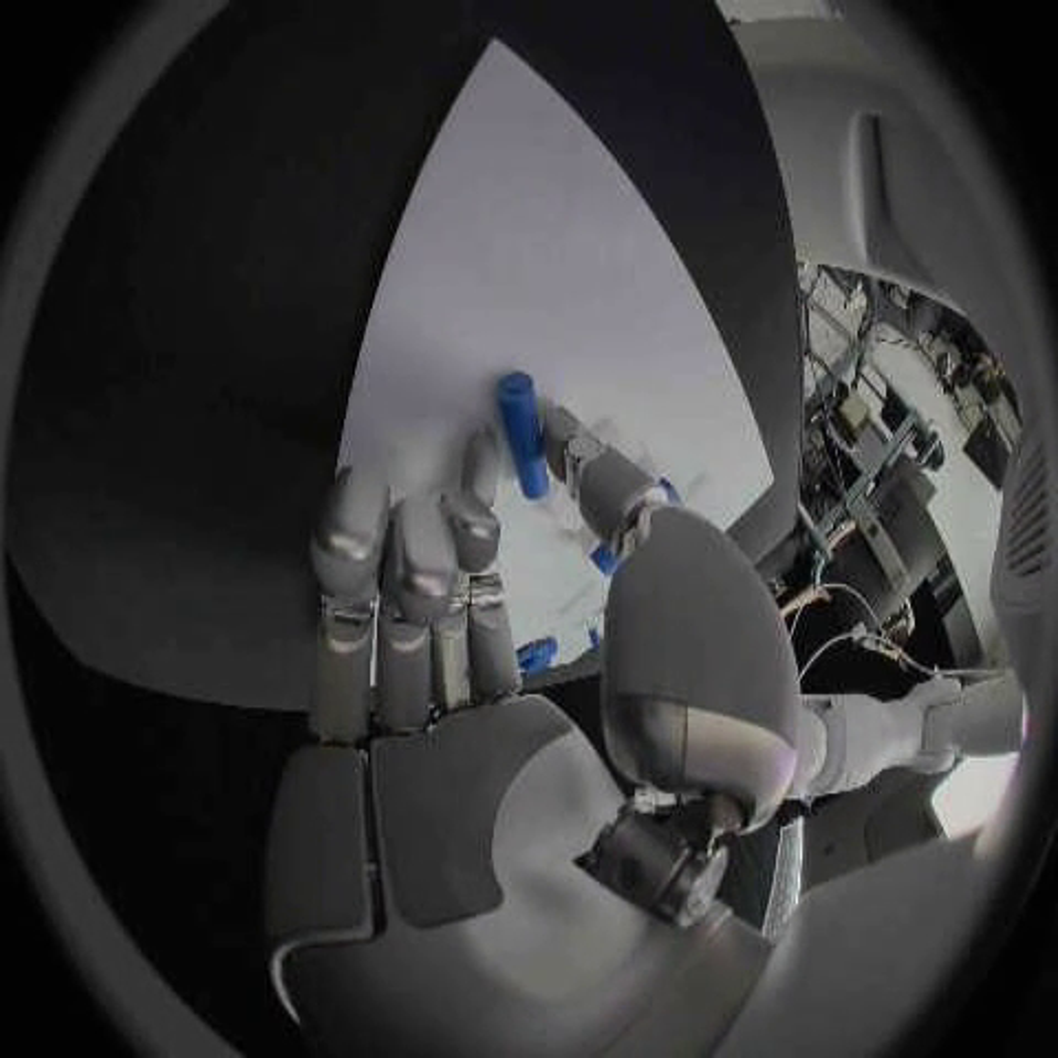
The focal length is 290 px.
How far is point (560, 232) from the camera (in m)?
0.079
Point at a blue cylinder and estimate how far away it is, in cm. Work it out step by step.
Position in the image: (521, 430)
Endpoints: (511, 373), (535, 498)
Apparent size = √((535 - 511)² + (498 - 373)²) = 127 px
True size ≈ 5.1 cm
Depth = focal length · true size / apparent size = 290 · 5.1 / 127 = 11.6 cm
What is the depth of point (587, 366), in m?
0.118
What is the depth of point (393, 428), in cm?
11.0
